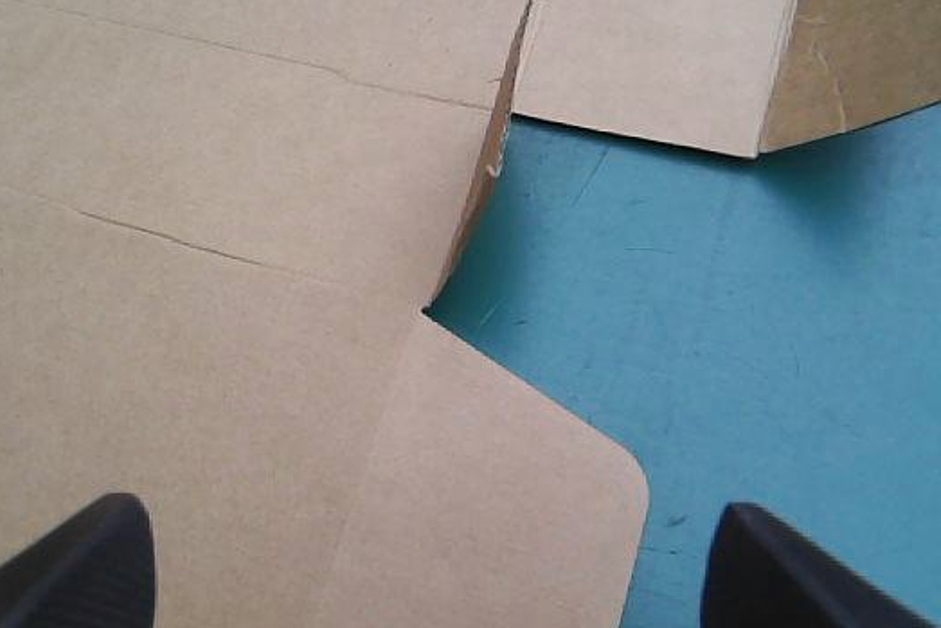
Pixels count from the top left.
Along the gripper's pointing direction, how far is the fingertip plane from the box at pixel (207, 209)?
Approx. 0.265 m
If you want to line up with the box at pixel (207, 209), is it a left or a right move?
Left
